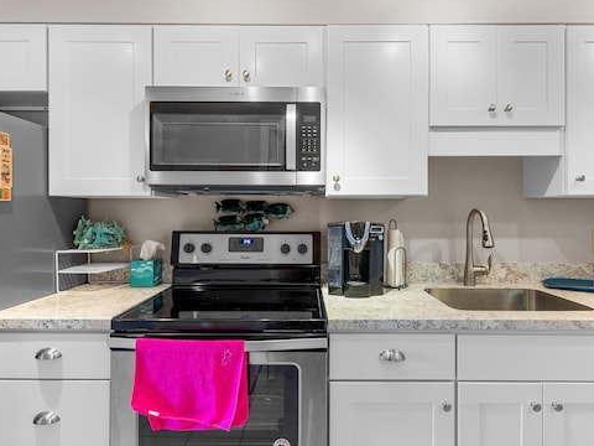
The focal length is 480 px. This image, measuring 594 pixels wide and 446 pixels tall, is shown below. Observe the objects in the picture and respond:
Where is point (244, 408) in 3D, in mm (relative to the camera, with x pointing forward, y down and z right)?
(1658, 626, -178)

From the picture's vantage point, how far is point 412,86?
207cm

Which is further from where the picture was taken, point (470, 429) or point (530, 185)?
point (530, 185)

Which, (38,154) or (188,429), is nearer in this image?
(188,429)

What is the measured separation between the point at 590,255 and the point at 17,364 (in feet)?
8.57

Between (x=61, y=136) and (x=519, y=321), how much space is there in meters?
1.99

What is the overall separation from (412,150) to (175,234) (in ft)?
3.93

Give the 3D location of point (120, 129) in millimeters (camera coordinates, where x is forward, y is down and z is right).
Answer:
(2098, -413, -778)

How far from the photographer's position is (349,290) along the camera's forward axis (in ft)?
6.81

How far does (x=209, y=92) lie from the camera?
2.00 metres

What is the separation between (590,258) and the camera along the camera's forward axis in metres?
2.44

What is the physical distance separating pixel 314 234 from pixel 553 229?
1230mm

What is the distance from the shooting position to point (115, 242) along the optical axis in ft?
7.70

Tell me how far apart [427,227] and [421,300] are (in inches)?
21.2

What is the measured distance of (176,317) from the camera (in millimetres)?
1732

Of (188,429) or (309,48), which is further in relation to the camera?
(309,48)

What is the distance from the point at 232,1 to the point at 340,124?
0.74 m

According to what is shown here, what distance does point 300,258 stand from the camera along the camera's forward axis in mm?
2333

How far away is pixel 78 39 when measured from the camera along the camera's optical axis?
2078 millimetres

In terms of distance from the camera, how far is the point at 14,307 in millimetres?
1879

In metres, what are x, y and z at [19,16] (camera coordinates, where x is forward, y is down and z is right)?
(2.09, -0.92, -1.24)
